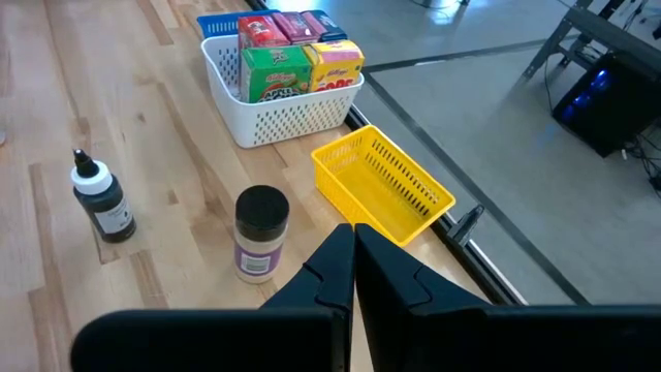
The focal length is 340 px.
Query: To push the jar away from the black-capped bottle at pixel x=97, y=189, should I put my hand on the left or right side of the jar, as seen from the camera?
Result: left
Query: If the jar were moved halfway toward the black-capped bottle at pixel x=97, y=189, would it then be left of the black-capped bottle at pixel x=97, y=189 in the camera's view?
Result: no
